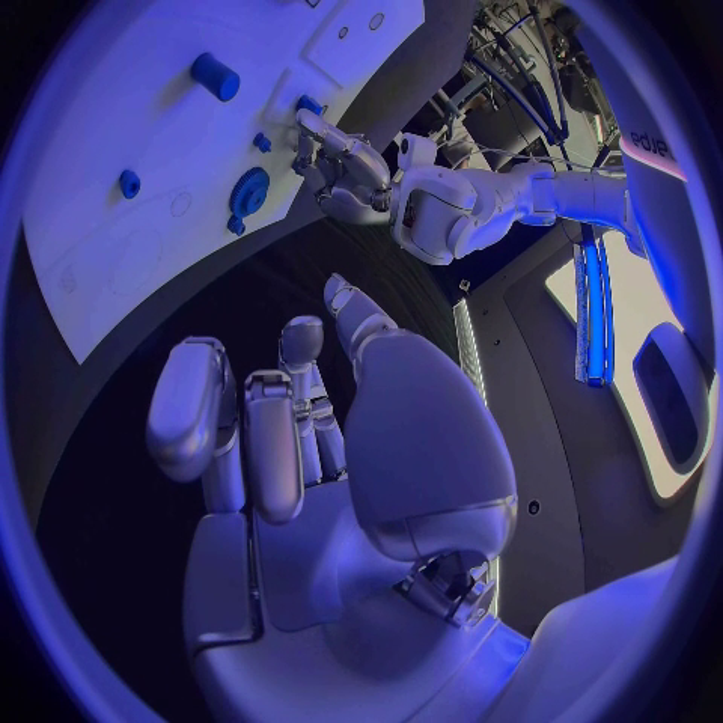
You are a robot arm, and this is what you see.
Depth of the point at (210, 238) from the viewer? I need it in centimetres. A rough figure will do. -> 21 centimetres
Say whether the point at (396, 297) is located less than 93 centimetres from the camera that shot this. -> No
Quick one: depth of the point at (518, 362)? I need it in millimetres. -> 1471 millimetres
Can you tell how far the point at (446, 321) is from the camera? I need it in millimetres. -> 2340 millimetres
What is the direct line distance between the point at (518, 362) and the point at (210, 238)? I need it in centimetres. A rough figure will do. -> 208 centimetres
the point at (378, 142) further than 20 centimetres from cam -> Yes
